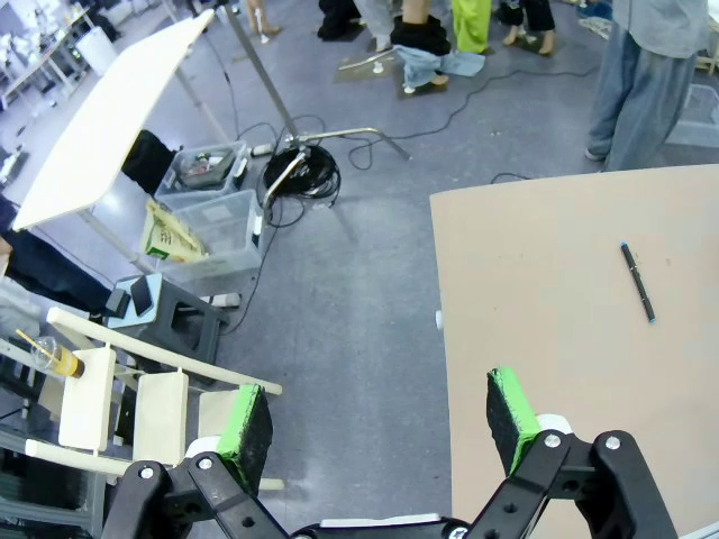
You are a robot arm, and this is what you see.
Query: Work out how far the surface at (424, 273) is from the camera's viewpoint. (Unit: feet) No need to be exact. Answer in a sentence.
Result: I'd say 5 feet.
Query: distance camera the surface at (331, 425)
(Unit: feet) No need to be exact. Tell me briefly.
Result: 5 feet or so.
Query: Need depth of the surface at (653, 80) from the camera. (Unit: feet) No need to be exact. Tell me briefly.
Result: Roughly 3 feet.
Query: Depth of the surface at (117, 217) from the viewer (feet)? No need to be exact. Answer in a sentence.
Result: It's 8 feet away.
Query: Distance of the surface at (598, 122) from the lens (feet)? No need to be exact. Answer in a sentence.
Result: I'd say 4 feet.
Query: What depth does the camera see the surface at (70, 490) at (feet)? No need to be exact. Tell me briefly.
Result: Roughly 4 feet.
